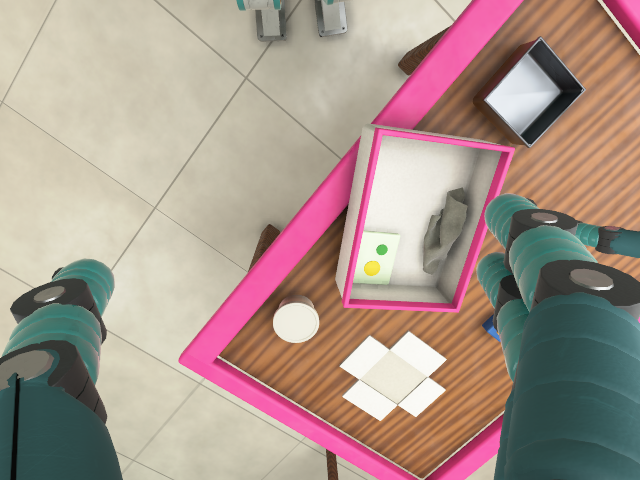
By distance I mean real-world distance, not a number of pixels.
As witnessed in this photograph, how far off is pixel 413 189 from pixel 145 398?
1659 mm

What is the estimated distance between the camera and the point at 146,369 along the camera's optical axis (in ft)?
5.311

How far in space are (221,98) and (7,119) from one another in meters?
0.756

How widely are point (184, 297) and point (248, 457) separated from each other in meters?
0.952

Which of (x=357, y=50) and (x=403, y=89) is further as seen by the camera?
(x=357, y=50)

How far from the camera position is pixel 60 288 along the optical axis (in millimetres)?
102

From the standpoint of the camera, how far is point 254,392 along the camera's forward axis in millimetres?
764

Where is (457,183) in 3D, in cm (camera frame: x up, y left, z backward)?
(10.3, -25.0, -64.6)

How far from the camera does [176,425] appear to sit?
1.733m

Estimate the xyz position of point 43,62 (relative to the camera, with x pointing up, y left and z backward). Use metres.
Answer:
(0.600, 0.934, -1.198)

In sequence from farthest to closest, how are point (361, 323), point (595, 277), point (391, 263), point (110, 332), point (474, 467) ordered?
point (110, 332) → point (474, 467) → point (361, 323) → point (391, 263) → point (595, 277)

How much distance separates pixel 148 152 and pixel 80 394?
141.1 cm

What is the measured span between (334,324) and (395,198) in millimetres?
298

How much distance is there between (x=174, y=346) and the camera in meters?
1.586

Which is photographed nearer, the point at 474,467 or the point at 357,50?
the point at 474,467

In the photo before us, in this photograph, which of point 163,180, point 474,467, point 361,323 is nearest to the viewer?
point 361,323

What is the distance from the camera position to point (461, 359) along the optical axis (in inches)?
31.50

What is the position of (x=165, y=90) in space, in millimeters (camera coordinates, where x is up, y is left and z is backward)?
(524, 542, -1244)

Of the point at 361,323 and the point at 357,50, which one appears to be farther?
the point at 357,50

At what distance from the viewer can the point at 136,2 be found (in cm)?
115.5

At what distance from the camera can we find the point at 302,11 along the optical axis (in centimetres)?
118.5

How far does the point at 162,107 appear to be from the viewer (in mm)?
1261

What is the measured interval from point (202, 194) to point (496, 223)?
1.365m
